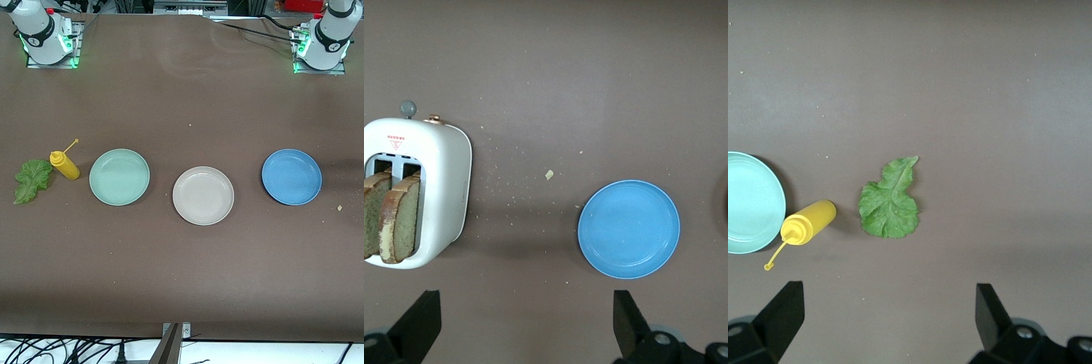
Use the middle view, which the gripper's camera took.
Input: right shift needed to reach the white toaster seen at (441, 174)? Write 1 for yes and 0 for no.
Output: 0
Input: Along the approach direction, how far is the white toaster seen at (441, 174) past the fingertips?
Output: Close to 27 centimetres.
